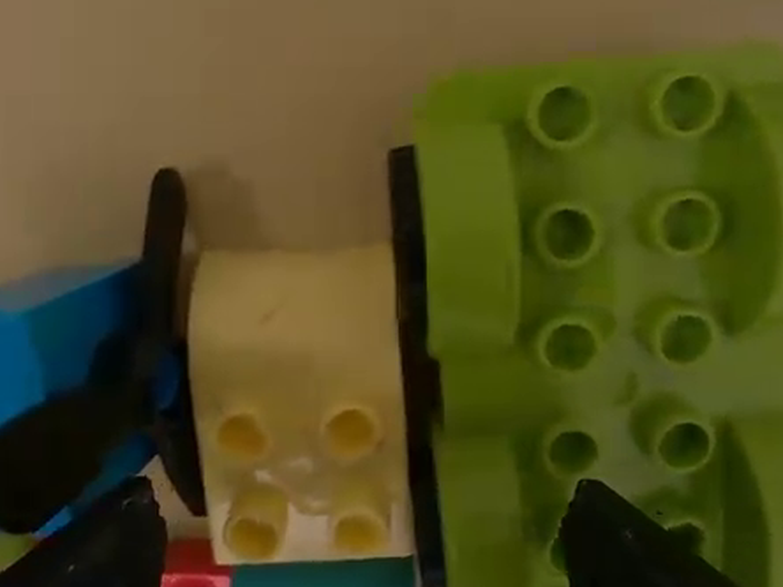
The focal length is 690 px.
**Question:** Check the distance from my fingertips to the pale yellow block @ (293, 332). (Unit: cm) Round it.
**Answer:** Around 3 centimetres, I'd say.

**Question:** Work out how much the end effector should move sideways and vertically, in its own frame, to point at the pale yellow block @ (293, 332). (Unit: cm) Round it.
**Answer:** Go 1 centimetre left and 2 centimetres up.

